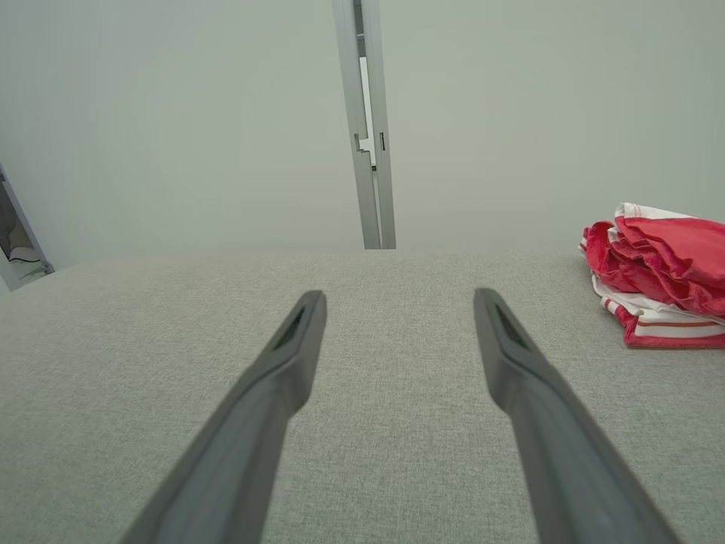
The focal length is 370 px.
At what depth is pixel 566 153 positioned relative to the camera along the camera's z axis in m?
0.699

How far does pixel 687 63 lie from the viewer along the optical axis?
0.587m

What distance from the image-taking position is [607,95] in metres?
0.640

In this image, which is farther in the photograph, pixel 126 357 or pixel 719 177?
pixel 719 177

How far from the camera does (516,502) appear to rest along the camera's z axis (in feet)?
0.673

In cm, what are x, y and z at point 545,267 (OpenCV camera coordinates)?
(22.1, -0.6, 43.5)

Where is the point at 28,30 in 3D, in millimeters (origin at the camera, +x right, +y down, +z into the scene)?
(-760, -548, 835)

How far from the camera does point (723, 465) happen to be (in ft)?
0.661

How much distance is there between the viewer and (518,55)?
64.6 centimetres

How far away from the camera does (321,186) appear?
84.8 centimetres

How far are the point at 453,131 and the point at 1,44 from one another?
1073 millimetres

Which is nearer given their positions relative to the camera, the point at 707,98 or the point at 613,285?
the point at 613,285

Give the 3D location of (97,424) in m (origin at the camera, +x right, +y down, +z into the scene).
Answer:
(-0.208, 0.119, 0.297)

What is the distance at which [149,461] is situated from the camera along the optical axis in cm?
26.3

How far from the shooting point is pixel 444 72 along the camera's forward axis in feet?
2.252

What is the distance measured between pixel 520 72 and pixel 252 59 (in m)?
0.525

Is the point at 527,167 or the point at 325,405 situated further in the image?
the point at 527,167

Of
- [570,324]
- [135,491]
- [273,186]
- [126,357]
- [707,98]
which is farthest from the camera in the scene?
[273,186]

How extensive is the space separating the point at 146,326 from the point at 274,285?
0.141 metres

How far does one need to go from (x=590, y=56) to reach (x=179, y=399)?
2.613 ft

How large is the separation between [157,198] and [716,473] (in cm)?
109.7

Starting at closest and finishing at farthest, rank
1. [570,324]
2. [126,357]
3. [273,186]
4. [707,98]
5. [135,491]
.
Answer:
1. [135,491]
2. [570,324]
3. [126,357]
4. [707,98]
5. [273,186]

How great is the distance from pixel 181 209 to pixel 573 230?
0.927m
